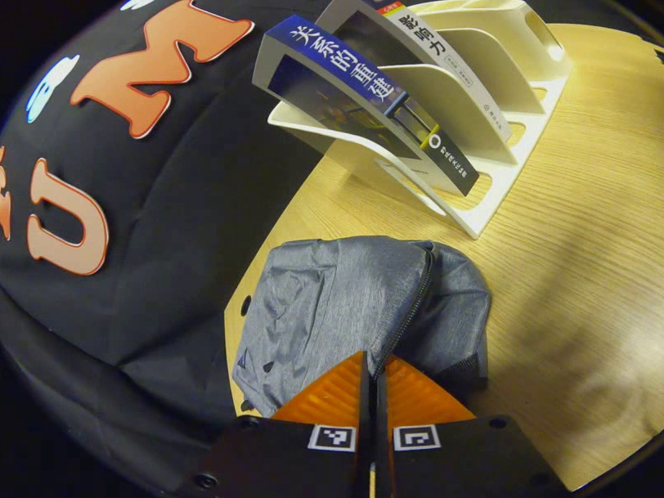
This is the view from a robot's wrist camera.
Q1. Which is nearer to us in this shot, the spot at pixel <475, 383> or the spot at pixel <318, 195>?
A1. The spot at pixel <475, 383>.

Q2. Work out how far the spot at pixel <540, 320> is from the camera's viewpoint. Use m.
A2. Around 0.140 m.

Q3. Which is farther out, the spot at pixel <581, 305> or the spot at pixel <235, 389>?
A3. The spot at pixel <235, 389>.

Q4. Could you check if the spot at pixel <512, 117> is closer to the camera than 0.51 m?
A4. Yes.

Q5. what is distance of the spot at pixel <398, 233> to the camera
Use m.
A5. Around 0.310 m.

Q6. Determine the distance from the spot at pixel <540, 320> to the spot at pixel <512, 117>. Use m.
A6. Around 0.263 m.

